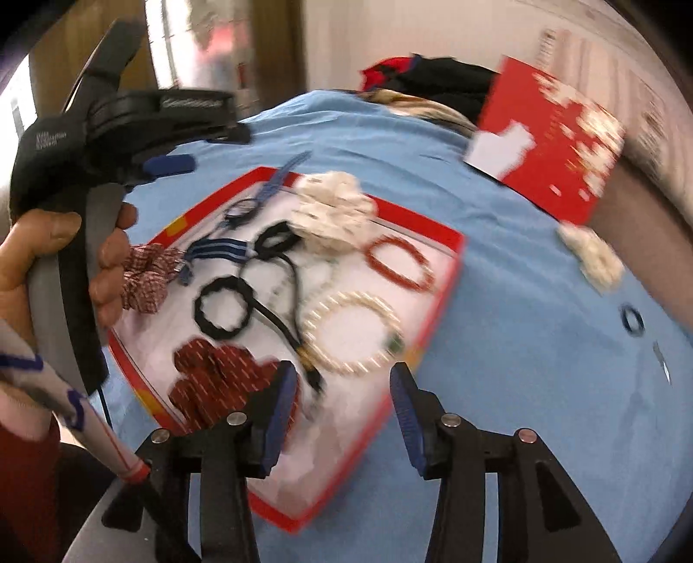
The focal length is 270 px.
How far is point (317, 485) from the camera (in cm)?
13.3
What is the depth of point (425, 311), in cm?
20.6
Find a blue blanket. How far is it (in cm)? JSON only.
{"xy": [528, 347], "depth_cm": 19.1}
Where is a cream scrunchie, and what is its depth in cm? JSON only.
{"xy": [333, 215], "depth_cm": 22.1}
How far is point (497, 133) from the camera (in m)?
0.324
